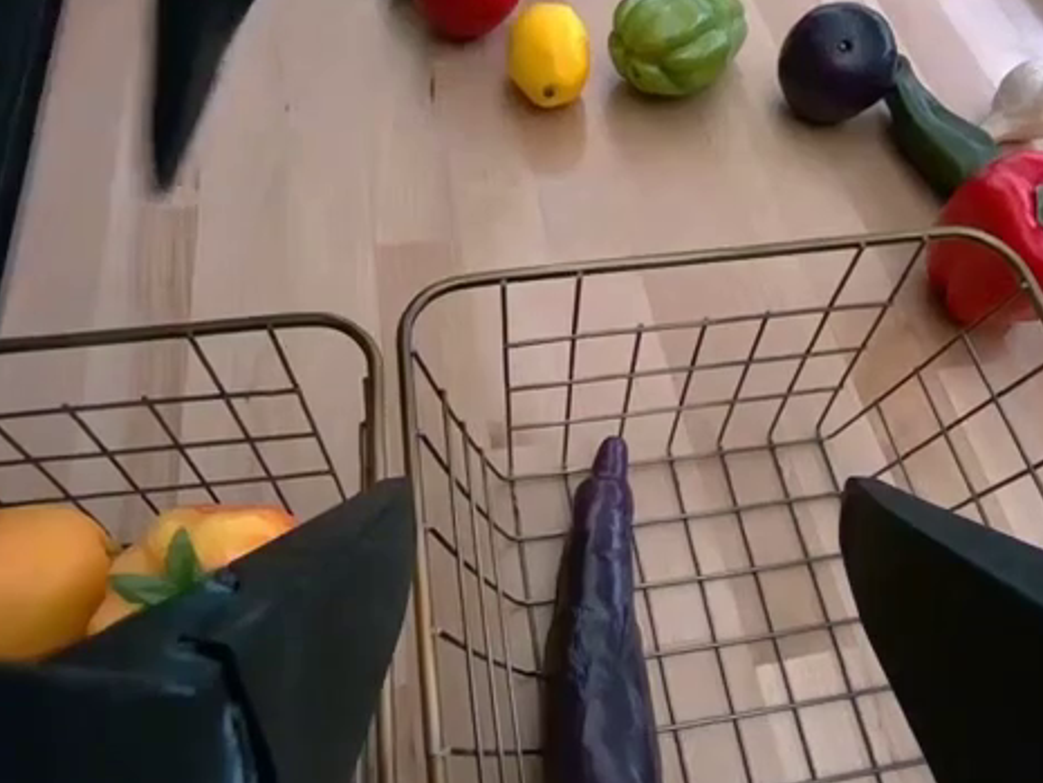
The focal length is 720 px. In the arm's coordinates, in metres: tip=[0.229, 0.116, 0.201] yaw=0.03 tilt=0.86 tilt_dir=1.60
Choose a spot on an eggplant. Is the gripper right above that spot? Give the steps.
Eggplant: at (602, 629)
Spot straight below the gripper: (599, 673)
Offset right in the image: about 0.001 m
Offset up in the image: about 0.016 m
Image right, in the arm's axes = (cos(yaw), sin(yaw)) = (cos(0.03), sin(0.03)) = (1.000, 0.030)
Image up, in the arm's axes = (-sin(yaw), cos(yaw)) = (-0.030, 1.000)
Move = offset right * image right + offset up * image up = 0.001 * (1.000, 0.030) + 0.016 * (-0.030, 1.000) = (0.001, 0.016) m
New position = tip + move = (0.229, 0.116) + (0.001, 0.016) = (0.230, 0.132) m
Length of the move = sqrt(0.001^2 + 0.016^2) = 0.016 m
Lined up (within 0.02 m)? 0.016 < 0.02, so yes
